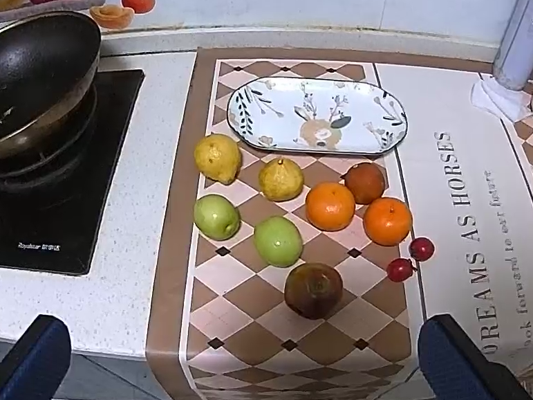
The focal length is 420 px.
which one is shorter in length in real life, the brown fruit at (313, 289) or the empty oval patterned plate at (389, 111)?
brown fruit

Look at the black wok: is the dark red-brown fruit at (365, 182) to its left or its right in the photo?
right

Which side of the image would the black wok move toward on its way to the brown fruit at (313, 289), the left or the right?
right

To bring the black wok to the empty oval patterned plate at (389, 111), is the motion to the right or to the left in the image?
right

Within the camera frame, is the empty oval patterned plate at (389, 111) situated up or down from the brown fruit at (313, 289)?
up

